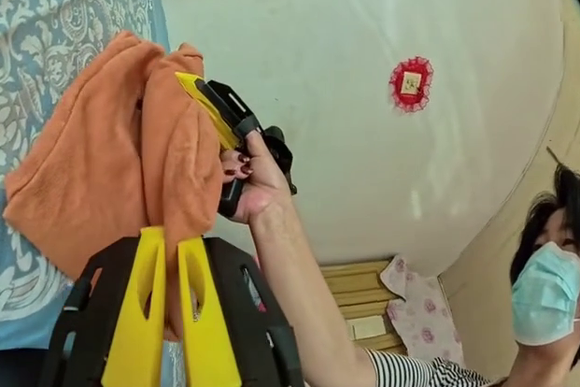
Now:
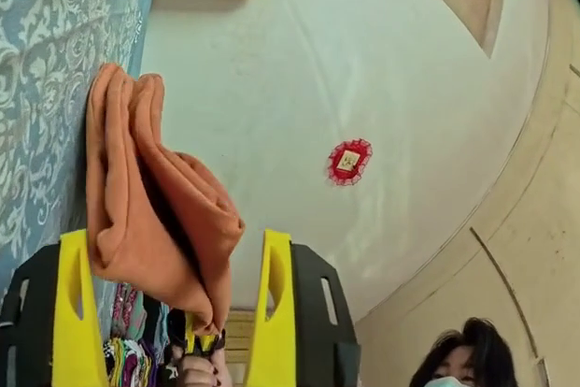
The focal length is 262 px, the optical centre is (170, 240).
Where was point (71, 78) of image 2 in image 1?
[78, 49]
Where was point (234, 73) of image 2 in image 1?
[264, 13]
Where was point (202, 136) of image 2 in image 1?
[250, 85]
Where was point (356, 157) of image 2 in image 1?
[418, 78]
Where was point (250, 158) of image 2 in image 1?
[307, 98]
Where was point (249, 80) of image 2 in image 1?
[282, 17]
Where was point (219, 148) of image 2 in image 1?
[272, 93]
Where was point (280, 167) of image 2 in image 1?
[341, 102]
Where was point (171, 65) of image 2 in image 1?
[200, 22]
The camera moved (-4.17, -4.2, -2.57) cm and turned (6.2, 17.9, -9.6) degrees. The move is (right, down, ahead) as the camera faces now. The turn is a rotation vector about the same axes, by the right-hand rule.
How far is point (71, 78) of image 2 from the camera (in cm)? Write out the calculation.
In image 1: (78, 49)
Lens distortion: too large to triangulate
Depth by eye ≈ 31.2 cm
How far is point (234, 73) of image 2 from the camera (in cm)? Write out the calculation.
In image 1: (264, 13)
Lens distortion: too large to triangulate
Depth by eye ≈ 116.6 cm
